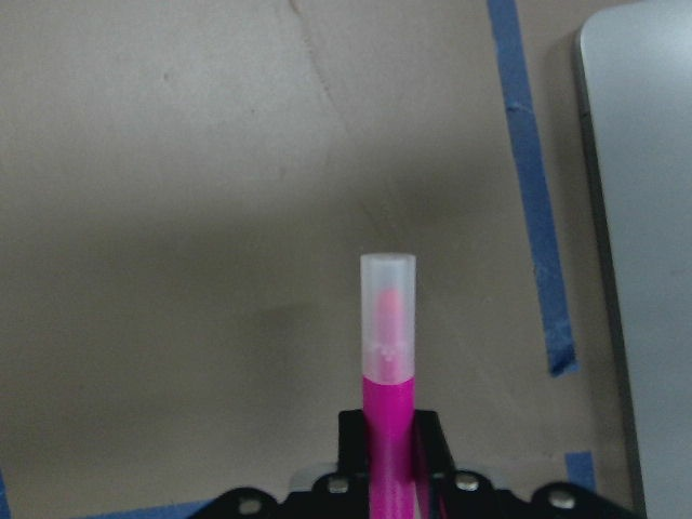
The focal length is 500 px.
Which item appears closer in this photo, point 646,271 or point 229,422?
point 646,271

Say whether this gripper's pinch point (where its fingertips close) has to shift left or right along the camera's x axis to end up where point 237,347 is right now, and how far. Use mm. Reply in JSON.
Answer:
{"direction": "left", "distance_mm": 57}

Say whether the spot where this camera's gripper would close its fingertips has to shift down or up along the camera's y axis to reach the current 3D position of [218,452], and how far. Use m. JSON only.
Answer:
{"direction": "down", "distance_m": 0.020}

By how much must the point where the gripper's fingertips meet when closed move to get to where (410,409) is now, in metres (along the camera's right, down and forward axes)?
(0.006, -0.014, -0.012)

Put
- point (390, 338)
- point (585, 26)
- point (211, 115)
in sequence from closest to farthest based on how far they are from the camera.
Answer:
point (390, 338)
point (585, 26)
point (211, 115)

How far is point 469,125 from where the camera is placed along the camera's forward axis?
185mm

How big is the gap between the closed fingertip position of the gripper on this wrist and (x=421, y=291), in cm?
5.8

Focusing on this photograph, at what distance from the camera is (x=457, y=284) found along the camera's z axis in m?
0.19

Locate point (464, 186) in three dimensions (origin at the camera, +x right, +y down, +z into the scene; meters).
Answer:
(0.043, -0.028, 0.187)

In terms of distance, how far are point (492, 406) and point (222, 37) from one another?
0.572 ft

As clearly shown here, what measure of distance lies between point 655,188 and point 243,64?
0.15m

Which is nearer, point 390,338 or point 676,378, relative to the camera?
point 390,338

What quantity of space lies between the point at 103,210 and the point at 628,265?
0.20m

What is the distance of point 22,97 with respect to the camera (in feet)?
0.64

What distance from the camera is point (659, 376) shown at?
18.0 cm

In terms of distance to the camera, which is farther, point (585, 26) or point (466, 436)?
point (466, 436)

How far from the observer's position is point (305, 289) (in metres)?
0.20

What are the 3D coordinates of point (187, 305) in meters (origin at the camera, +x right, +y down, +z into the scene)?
(-0.064, 0.017, 0.199)

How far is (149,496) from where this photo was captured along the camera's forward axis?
0.21 m

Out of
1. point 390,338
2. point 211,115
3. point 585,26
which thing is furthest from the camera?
point 211,115

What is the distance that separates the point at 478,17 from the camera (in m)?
0.18

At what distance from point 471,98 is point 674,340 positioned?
11.3cm

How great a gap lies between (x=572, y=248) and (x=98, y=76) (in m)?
0.19

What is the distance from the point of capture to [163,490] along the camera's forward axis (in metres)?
0.21

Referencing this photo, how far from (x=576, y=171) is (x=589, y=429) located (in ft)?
0.32

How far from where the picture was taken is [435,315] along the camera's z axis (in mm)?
193

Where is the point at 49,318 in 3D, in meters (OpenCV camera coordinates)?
(-0.122, 0.023, 0.204)
